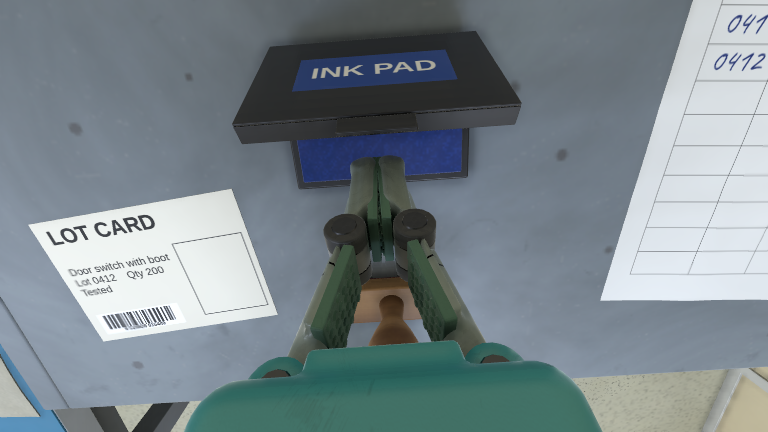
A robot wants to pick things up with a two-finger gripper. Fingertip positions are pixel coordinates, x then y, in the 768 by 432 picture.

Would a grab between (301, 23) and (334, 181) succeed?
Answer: Yes

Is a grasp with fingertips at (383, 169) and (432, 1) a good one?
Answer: Yes

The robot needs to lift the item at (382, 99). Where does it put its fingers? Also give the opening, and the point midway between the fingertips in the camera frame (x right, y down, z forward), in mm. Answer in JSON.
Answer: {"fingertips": [[353, 30], [373, 163]], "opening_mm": 55, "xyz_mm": [-9, -51, 132]}

